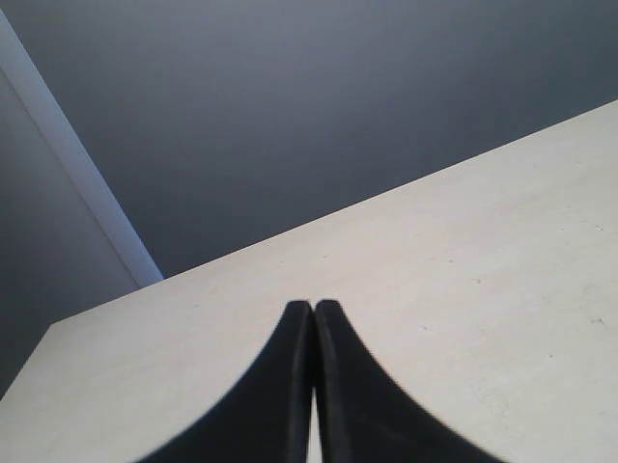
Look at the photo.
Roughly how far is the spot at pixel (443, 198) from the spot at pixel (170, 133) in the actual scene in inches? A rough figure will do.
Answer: 21 inches.
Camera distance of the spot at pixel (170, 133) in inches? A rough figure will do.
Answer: 36 inches.
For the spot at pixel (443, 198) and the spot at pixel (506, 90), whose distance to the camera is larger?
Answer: The spot at pixel (506, 90).
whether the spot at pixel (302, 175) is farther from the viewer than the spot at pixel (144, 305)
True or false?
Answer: True.
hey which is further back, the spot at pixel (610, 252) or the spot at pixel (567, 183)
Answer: The spot at pixel (567, 183).
